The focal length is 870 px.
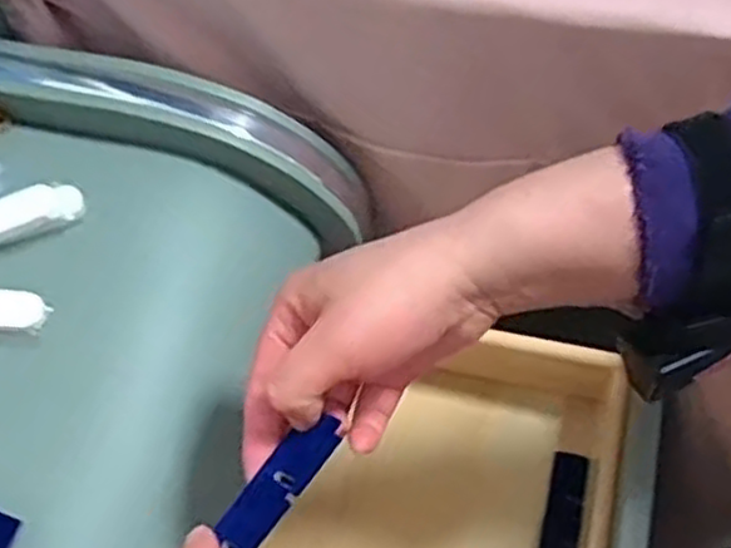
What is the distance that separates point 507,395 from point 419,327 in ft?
1.015

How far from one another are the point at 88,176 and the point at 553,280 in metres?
0.280

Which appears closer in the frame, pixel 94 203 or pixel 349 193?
pixel 94 203

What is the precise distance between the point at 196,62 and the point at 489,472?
329 millimetres

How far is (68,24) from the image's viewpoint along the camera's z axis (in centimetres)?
54.5

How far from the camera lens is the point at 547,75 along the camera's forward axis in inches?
18.33

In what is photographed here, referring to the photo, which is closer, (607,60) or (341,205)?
(607,60)

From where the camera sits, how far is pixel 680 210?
0.323 meters

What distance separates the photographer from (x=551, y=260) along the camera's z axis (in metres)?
0.332

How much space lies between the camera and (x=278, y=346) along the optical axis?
0.373m

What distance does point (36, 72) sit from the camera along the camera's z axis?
0.514m

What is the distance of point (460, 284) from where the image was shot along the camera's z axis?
335 millimetres

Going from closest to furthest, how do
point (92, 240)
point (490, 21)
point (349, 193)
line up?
point (490, 21) → point (92, 240) → point (349, 193)

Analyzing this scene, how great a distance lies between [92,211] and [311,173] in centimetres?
12.5

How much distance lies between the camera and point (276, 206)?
52.1 centimetres

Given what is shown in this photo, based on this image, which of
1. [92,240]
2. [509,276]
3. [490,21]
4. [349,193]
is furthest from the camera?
[349,193]

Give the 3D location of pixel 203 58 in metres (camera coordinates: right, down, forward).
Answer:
(-0.095, -0.126, 0.530)

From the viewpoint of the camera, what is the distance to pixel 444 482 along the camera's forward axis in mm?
592

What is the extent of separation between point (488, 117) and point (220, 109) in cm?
15.3

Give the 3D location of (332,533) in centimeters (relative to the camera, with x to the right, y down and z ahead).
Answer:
(-2.2, 17.6, 57.5)

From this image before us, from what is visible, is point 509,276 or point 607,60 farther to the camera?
point 607,60

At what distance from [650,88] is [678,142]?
13.7 centimetres

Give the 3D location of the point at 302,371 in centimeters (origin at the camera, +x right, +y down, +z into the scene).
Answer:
(-2.4, 3.8, 33.4)
